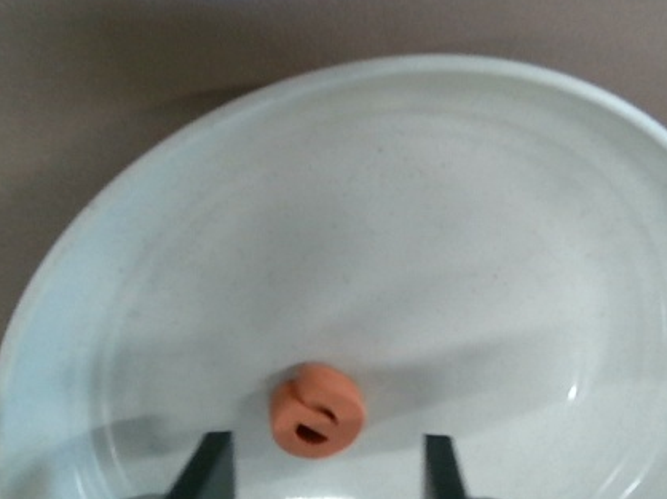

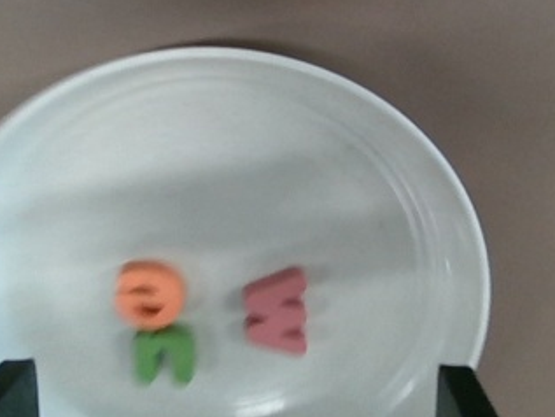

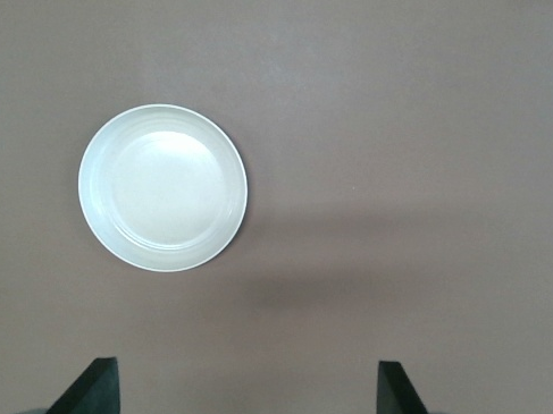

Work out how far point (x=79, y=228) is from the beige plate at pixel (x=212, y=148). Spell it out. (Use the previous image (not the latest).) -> six centimetres
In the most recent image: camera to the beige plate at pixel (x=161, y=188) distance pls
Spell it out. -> fifty-four centimetres
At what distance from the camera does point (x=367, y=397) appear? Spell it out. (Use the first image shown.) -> eighteen centimetres
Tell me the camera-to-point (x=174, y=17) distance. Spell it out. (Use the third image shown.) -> fifty-one centimetres
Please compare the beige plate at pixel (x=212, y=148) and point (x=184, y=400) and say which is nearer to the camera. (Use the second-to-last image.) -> the beige plate at pixel (x=212, y=148)
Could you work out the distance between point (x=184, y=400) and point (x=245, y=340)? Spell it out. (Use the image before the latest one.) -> four centimetres
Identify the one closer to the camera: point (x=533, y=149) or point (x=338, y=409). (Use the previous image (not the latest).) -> point (x=533, y=149)
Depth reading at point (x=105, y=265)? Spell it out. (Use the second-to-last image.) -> twenty-six centimetres
